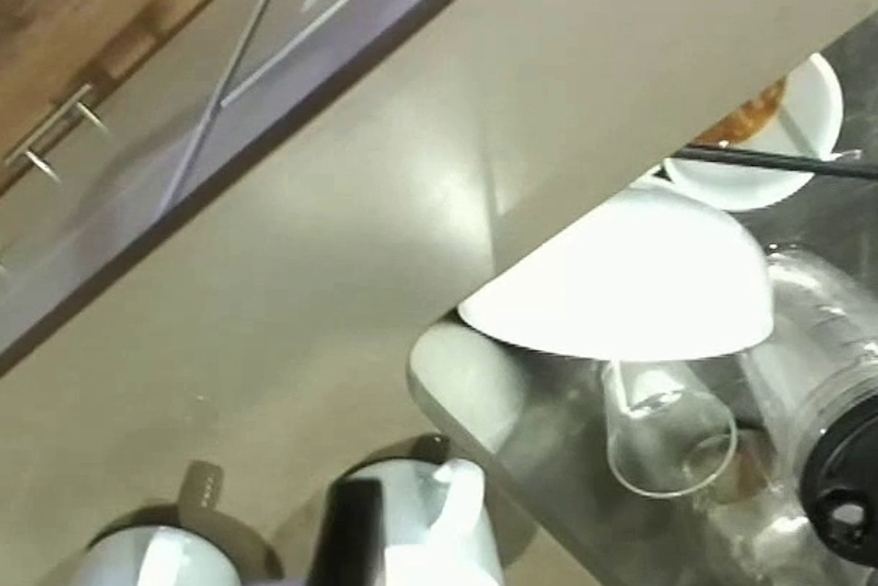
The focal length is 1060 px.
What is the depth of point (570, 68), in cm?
37.9
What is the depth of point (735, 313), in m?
0.547
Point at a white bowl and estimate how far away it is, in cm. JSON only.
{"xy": [734, 187], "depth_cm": 53.8}
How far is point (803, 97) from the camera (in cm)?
54.0
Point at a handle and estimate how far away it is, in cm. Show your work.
Location: (463, 505)
Endpoints: (454, 539), (460, 459)
Size in the image = √((460 - 454)² + (539 - 459)²) = 80 px
Physical size ≈ 3.2 cm
Distance = focal length · physical size / size in the image = 1060 · 3.2 / 80 = 42.4 cm
